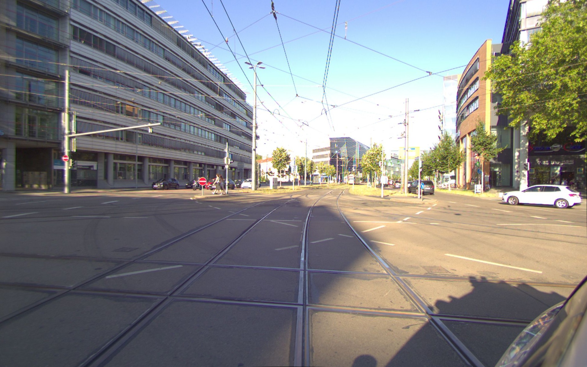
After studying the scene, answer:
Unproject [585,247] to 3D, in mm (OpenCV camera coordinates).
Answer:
(6696, 1466, 6866)

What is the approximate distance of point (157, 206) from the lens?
15.1 m

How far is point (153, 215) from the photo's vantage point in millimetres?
12159

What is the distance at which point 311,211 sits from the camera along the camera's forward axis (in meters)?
14.3

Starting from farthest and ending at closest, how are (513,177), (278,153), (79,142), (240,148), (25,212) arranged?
(240,148)
(513,177)
(278,153)
(79,142)
(25,212)

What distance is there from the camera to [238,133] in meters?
78.5

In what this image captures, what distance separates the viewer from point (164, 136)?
1812 inches

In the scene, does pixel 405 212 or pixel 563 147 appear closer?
pixel 405 212

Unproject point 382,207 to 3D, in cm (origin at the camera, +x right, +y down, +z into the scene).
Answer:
(483, 140, 1589)

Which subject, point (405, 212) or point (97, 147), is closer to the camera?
point (405, 212)

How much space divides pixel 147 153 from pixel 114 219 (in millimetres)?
35012

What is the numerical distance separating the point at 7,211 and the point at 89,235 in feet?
26.2

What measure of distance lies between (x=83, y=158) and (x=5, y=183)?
321 inches

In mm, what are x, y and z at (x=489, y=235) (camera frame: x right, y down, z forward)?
(5495, 1457, 8367)

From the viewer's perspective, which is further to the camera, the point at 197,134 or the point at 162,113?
the point at 197,134

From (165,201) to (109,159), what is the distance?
2352 centimetres

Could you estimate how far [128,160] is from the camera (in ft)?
133

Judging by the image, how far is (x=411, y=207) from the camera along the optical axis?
648 inches

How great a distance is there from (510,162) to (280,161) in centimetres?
3782

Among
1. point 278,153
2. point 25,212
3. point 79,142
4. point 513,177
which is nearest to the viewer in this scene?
point 25,212

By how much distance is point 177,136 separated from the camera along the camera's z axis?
4908 centimetres

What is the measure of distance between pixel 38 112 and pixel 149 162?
1445cm

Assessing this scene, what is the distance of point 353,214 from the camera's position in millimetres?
12921
